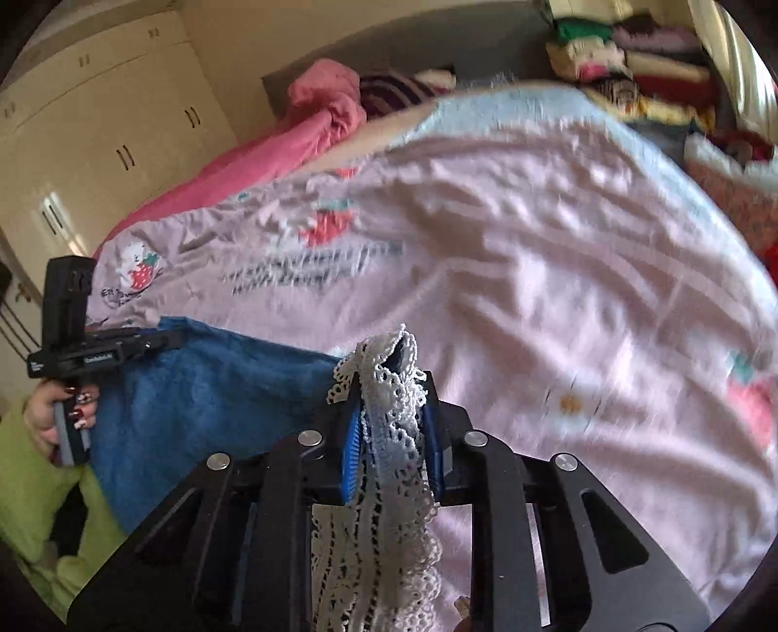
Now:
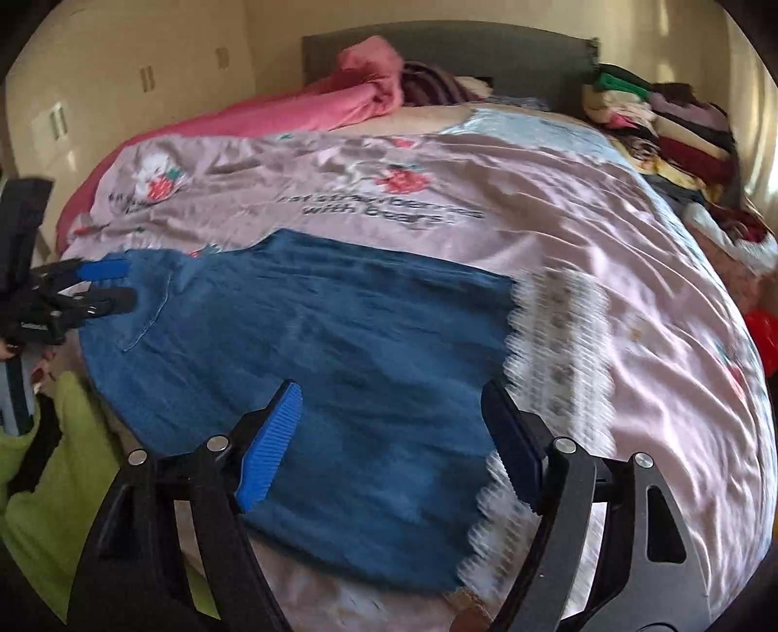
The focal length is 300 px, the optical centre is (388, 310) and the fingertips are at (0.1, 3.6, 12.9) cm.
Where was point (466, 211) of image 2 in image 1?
[382, 250]
